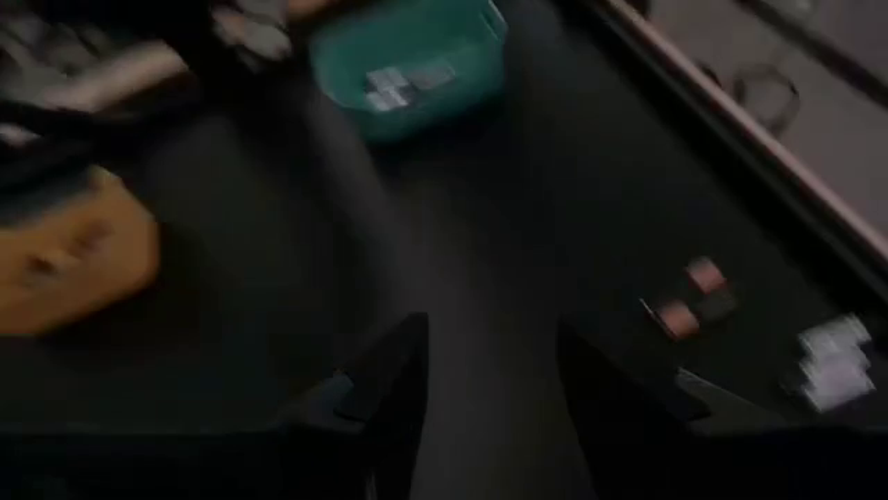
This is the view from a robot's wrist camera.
Q: What two moves in the plane perpendicular to the gripper's axis would put the TCP in line with the teal tray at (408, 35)?
[1] right: 1.9 inches / down: 3.9 inches [2] left: 1.9 inches / up: 3.9 inches [3] left: 1.9 inches / down: 3.9 inches [4] right: 1.9 inches / up: 3.9 inches
A: 2
Q: How far ahead of the fingertips is the teal tray, measured along the gripper's pointing direction?
[1] 24.2 inches [2] 14.7 inches
A: 2
